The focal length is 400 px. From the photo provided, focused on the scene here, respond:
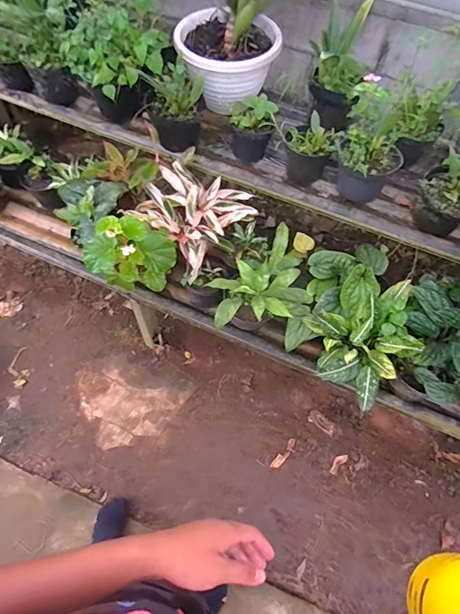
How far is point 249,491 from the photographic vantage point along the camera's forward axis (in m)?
1.44

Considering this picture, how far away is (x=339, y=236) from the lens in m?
2.12

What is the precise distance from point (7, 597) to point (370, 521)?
130.3 cm

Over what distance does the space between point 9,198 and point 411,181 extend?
1422 millimetres

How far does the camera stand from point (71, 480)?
143.8cm

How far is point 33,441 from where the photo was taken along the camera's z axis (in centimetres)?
151.4

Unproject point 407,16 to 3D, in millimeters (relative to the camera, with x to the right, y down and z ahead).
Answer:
(677, -1103, 1554)

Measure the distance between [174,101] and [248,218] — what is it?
40.0 cm

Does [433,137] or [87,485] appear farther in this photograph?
[87,485]

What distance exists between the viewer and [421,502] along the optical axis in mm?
1410

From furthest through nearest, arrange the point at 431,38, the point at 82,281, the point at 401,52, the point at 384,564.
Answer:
the point at 82,281
the point at 401,52
the point at 384,564
the point at 431,38

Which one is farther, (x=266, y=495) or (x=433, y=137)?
(x=266, y=495)

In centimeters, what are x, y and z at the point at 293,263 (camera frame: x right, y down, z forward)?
(20.4, -13.6, 127.3)

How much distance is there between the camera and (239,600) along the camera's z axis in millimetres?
1217

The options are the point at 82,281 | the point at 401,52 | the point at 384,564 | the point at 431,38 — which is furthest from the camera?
the point at 82,281

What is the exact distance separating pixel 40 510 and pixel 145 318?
75.1 centimetres

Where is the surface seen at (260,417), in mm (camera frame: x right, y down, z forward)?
(121, 437, 1573)

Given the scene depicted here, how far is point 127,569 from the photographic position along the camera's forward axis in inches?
16.03

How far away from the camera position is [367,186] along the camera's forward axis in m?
1.21

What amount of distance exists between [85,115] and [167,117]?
0.32 meters

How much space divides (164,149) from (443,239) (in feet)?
2.92

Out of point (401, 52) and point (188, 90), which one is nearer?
point (188, 90)

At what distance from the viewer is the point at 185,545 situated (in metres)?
0.42
